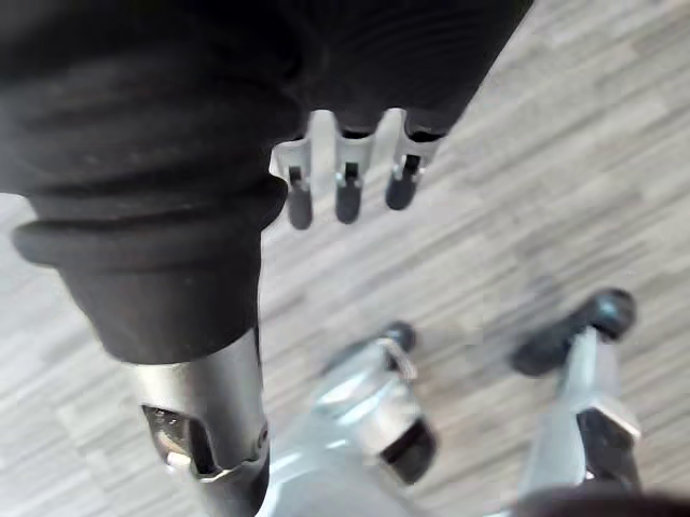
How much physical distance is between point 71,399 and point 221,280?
73.8cm

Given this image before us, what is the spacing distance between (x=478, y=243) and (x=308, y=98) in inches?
20.35

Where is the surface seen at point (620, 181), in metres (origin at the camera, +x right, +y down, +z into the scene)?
(0.461, -0.146, 0.524)

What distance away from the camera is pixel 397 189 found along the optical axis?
19.0cm

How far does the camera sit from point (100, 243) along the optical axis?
0.061 m

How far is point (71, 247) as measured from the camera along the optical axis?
6.1 centimetres

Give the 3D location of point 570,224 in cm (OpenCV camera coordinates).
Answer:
(38.3, -7.6, 53.2)

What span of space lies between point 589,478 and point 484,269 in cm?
31.7

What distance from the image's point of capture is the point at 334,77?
96 millimetres

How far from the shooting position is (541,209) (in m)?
0.535

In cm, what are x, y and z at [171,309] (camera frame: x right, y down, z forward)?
(-3.6, 0.8, 7.1)

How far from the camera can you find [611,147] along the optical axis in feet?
1.721

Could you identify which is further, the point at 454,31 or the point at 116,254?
the point at 454,31

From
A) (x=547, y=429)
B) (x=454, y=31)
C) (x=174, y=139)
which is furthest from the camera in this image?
(x=547, y=429)

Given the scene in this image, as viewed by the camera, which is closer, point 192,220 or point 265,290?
point 192,220

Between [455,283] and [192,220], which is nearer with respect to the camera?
[192,220]

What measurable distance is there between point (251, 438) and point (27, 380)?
30.16 inches

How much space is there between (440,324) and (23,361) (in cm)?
77.2

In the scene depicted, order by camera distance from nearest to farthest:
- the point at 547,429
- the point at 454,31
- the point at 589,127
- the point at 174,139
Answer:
the point at 174,139 → the point at 454,31 → the point at 547,429 → the point at 589,127

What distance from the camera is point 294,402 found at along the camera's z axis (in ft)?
1.807

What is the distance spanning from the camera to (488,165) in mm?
542

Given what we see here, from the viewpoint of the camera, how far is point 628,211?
0.524 metres

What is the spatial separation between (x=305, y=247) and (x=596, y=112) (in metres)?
0.525
